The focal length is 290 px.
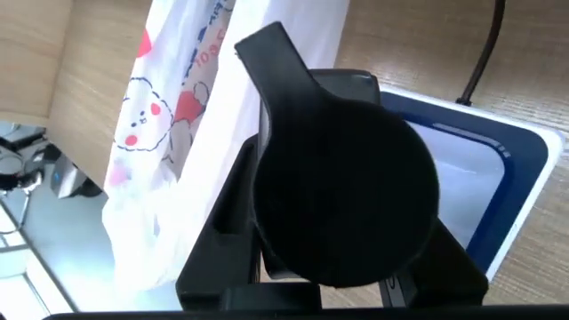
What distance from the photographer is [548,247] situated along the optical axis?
0.548ft

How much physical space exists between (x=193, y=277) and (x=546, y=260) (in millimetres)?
202

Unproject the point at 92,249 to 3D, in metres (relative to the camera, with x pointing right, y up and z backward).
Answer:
(-1.144, -0.540, -1.726)

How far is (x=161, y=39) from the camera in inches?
9.36

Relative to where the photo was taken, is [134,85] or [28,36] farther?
[28,36]

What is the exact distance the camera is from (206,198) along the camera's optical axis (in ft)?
0.679

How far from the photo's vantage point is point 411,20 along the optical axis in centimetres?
21.9

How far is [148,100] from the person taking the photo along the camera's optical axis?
263 mm

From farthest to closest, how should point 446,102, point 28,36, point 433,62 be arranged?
point 28,36
point 433,62
point 446,102

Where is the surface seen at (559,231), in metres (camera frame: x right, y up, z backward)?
(0.159, -0.042, -0.165)

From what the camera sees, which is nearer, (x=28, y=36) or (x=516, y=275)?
(x=516, y=275)

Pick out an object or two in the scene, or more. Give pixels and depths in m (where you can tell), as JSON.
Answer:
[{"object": "blue-rimmed scanner", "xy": [502, 178]}, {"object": "bag", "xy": [179, 107], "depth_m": 0.288}]

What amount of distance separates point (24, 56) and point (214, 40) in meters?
0.438

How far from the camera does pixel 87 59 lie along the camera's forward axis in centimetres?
47.1

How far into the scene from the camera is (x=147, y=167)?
0.999 feet

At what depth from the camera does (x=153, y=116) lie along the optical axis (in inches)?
10.84

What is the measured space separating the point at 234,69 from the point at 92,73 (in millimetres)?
393

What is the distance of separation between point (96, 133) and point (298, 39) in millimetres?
378
